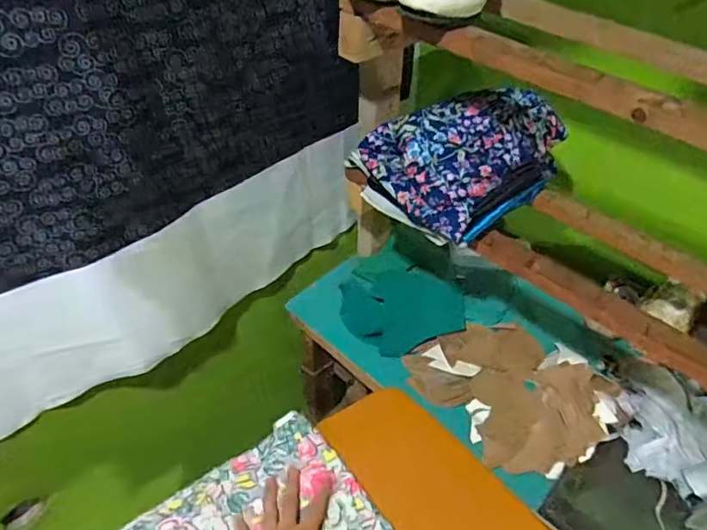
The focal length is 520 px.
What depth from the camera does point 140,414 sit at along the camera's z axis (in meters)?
1.015

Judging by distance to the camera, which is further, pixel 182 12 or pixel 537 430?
pixel 537 430

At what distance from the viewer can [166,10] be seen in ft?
1.878

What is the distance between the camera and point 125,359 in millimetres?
812

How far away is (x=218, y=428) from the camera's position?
43.92 inches

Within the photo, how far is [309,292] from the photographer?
971mm

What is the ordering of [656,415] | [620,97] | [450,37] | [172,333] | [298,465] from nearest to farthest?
[620,97], [450,37], [298,465], [656,415], [172,333]

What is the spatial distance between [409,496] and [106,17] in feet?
2.414

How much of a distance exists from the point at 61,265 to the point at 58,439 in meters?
0.430

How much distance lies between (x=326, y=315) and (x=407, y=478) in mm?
304

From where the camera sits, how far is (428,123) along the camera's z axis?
691 millimetres

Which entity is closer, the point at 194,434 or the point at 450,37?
the point at 450,37

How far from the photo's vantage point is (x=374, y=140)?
2.349 ft

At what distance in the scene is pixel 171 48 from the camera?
23.57 inches

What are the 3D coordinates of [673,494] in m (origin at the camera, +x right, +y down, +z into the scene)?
(0.422, 0.302, 0.688)

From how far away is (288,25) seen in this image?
719 mm

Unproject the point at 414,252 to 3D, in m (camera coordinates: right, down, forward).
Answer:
(0.118, -0.024, 0.999)

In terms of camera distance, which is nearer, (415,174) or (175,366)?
(415,174)

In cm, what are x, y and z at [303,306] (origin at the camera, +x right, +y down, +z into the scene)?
(-9.2, 7.6, 94.9)

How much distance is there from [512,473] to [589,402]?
0.519 ft

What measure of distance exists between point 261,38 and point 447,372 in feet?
1.809

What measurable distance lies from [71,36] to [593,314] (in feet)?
2.077

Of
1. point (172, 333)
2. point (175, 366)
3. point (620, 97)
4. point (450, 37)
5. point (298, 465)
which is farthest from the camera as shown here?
point (175, 366)
